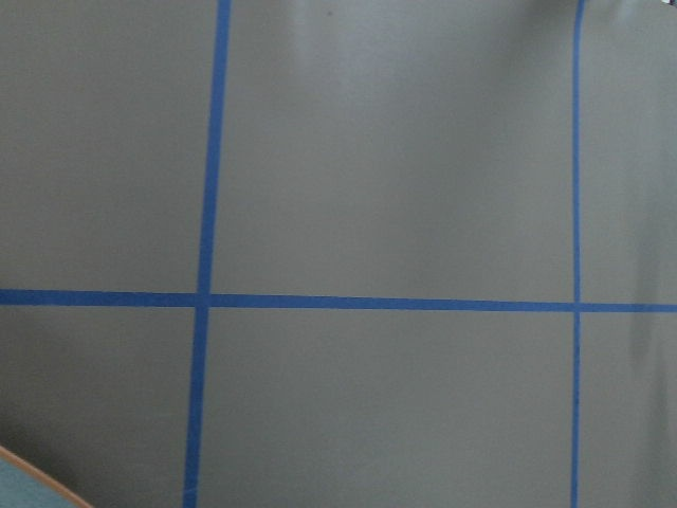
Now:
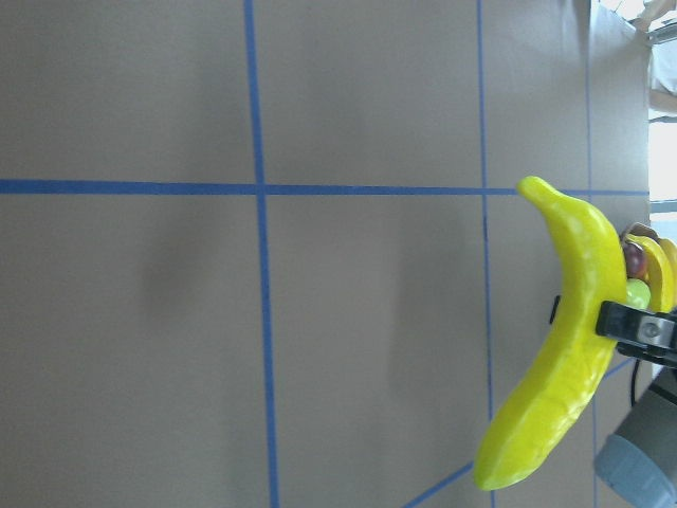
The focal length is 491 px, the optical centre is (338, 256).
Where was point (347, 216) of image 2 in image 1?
[642, 332]
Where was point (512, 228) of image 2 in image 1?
out of view
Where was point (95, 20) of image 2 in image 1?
[483, 180]
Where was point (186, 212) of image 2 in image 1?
[527, 326]
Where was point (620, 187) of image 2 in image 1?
out of view
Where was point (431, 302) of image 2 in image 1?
out of view
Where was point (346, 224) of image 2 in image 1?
[641, 340]
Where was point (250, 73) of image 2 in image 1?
[576, 210]
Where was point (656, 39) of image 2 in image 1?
out of view
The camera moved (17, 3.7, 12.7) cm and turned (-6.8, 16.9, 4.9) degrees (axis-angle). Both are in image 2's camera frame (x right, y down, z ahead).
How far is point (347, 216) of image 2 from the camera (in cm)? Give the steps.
Match in image 1: (642, 332)
Lens distortion: small
Without the rotation = (642, 332) rotated by (6.8, -16.9, -4.9) degrees = (469, 250)
Disparity in x = 469 - 347 = 122 px
Pixels from centre = 469 - 338 = 131 px
Depth = (focal length × move right - pixels from centre × move ahead) / disparity = (491 × 17 - 131 × 12.7) / 122 = (8347 - 1663.7) / 122 = 6683.3 / 122 = 54.8 cm
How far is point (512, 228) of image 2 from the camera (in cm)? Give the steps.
Match in image 1: out of view, so can't triangulate
Estimated depth ≈ 78.5 cm
